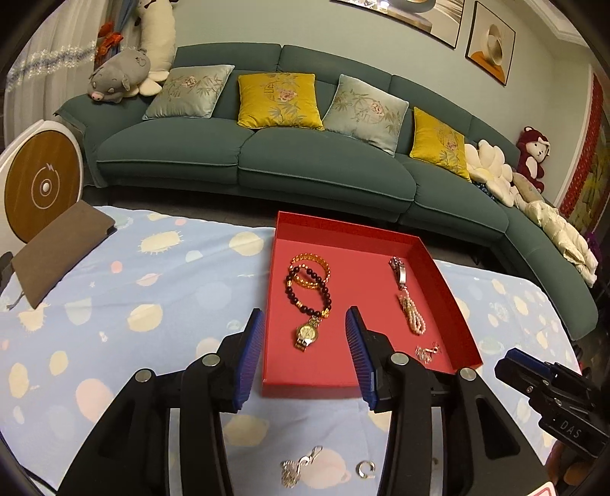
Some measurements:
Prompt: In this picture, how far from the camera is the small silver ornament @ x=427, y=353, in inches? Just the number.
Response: 9.9

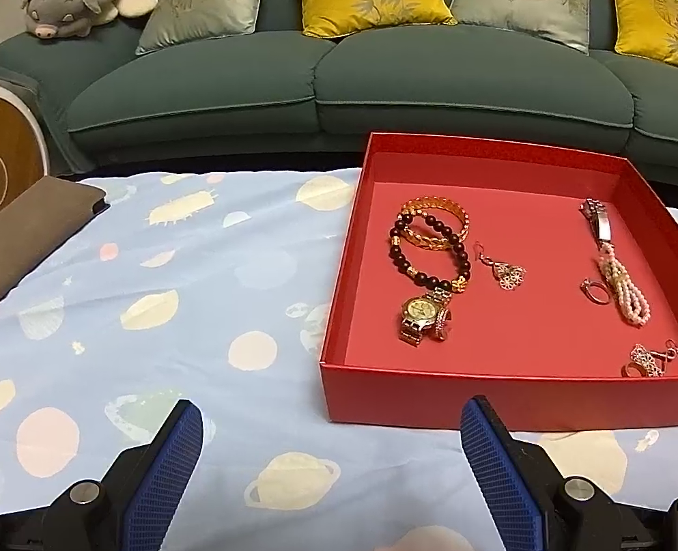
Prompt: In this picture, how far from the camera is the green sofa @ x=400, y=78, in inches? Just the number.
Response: 30.9

